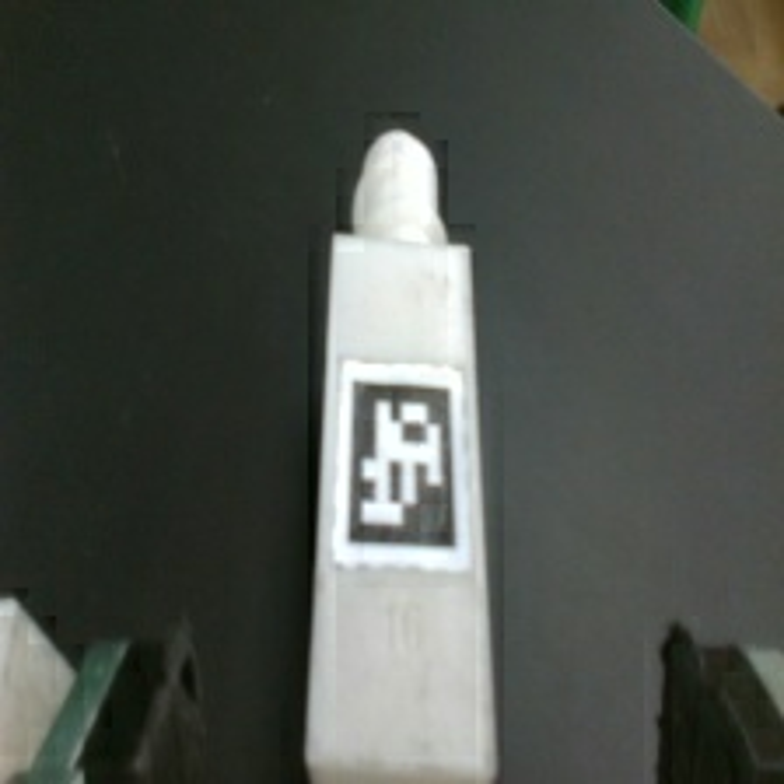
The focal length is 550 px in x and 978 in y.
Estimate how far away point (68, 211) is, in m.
0.159
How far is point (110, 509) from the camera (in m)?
0.131
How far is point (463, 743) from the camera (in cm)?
8.8
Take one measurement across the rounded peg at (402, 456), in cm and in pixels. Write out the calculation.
True size ~ 3.0 cm
Edge pixels: (323, 456), (481, 456)
Size in the image = 481 - 323 = 158 px
